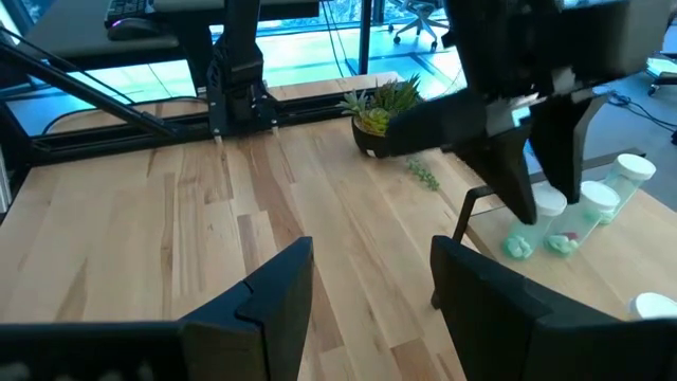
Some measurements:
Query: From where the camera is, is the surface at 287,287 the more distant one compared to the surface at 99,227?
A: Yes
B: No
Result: B
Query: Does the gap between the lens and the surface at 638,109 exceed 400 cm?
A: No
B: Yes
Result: A
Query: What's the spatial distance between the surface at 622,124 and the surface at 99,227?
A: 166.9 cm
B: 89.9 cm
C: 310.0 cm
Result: C
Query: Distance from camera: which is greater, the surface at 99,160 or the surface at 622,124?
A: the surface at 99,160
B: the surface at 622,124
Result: B
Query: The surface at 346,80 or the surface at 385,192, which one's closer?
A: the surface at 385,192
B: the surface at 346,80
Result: A
